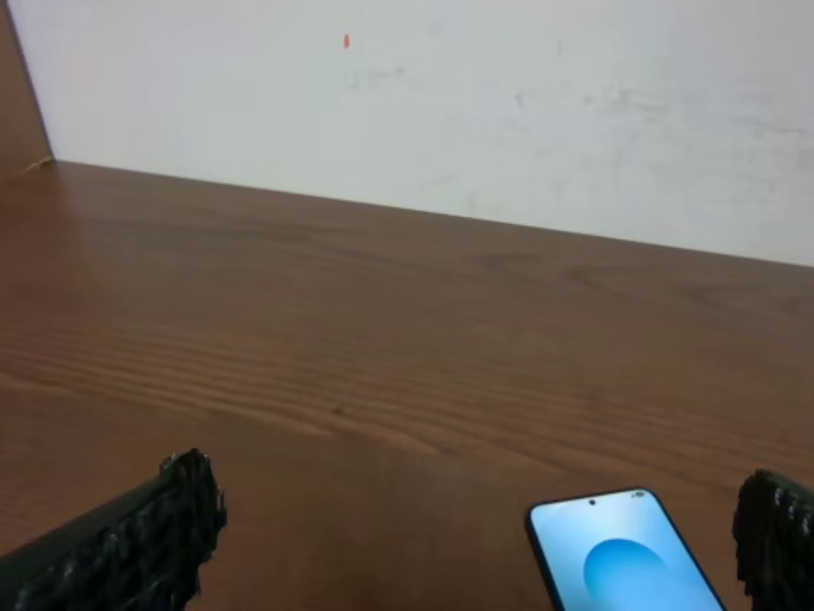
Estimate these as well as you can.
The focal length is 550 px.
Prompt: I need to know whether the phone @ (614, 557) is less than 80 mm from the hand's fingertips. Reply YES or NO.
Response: NO

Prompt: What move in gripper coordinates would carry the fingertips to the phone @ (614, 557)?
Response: right by 66 mm; down by 152 mm; forward by 113 mm

